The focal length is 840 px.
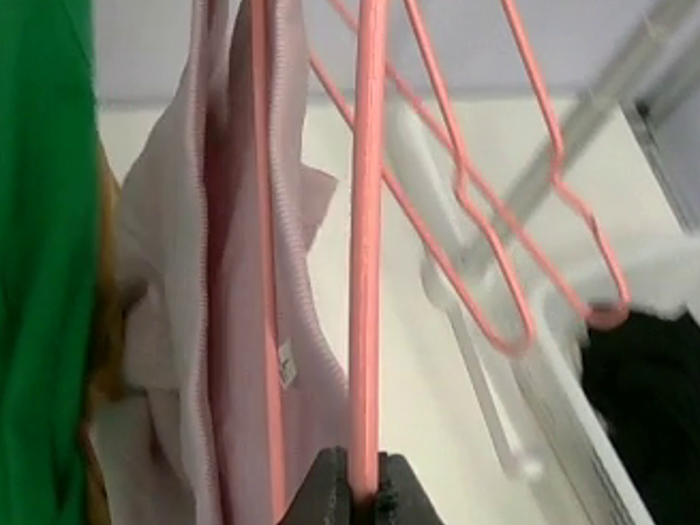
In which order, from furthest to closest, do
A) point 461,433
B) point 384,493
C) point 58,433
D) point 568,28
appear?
1. point 568,28
2. point 461,433
3. point 58,433
4. point 384,493

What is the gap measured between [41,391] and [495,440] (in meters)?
0.364

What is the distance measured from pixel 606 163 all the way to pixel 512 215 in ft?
1.029

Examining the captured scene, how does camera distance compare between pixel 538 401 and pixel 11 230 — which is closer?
pixel 11 230

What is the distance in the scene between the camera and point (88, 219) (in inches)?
16.54

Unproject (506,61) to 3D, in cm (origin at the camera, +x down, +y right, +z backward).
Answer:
(-19.9, 15.7, -85.6)

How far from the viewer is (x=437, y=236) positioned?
2.498 ft

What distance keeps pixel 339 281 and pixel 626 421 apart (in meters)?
0.261

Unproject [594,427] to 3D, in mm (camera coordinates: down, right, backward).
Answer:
(119, 177, -588)

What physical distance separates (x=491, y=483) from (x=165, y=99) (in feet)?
1.411

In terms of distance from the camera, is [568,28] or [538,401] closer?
[538,401]

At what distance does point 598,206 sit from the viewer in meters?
0.873

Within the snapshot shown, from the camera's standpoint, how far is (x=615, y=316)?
2.259ft

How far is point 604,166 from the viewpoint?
0.907 meters

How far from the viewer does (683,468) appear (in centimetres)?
60.7

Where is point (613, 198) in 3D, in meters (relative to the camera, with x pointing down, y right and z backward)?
(-0.067, 0.279, -0.886)

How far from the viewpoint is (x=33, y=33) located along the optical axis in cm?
36.0

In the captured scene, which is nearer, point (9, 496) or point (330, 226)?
point (9, 496)

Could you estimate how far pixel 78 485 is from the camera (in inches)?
19.43

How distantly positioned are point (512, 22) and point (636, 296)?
27.5 centimetres

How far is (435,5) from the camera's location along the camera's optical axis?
755mm

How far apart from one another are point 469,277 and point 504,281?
1.77 inches

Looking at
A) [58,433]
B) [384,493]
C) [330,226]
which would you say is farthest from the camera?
[330,226]
